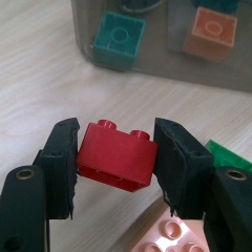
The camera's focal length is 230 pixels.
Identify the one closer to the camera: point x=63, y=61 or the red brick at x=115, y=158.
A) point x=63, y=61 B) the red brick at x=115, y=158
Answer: B
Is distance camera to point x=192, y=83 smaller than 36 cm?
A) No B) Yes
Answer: B
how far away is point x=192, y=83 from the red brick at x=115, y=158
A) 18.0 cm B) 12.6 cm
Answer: B
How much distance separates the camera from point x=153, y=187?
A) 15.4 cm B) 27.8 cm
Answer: A
